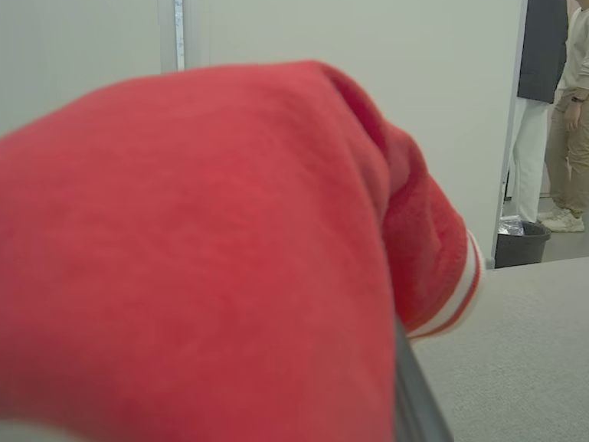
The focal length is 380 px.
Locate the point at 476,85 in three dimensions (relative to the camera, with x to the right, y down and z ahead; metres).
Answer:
(0.542, -0.403, 1.074)

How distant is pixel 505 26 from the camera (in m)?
1.06

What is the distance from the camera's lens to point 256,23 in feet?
2.78

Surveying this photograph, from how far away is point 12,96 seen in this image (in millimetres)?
728

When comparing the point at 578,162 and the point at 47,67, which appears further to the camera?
the point at 578,162

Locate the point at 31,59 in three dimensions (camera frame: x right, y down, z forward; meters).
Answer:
(-0.518, -0.319, 0.723)

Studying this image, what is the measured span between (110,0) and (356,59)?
1.879ft

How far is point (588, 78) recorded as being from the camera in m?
1.89

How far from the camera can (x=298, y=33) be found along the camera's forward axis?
0.88 meters

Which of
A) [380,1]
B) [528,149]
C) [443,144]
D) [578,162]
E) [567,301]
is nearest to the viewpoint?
[567,301]

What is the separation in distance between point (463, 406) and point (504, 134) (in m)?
1.00

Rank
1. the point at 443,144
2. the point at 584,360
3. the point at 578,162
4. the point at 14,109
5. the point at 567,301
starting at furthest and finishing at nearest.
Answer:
the point at 578,162 > the point at 443,144 > the point at 14,109 > the point at 567,301 > the point at 584,360

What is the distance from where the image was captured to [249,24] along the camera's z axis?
2.761ft

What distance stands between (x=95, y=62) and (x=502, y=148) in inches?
45.19

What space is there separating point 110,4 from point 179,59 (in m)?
0.17

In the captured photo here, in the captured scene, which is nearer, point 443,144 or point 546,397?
point 546,397

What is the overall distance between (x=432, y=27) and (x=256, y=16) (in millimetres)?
491

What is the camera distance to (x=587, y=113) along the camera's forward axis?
1.97 meters

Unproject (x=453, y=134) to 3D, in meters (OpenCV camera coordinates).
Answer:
(0.475, -0.257, 1.087)

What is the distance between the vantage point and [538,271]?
28.94 inches

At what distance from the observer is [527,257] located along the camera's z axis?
4.287 feet

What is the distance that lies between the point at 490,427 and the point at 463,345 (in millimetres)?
132

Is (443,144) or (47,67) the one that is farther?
(443,144)
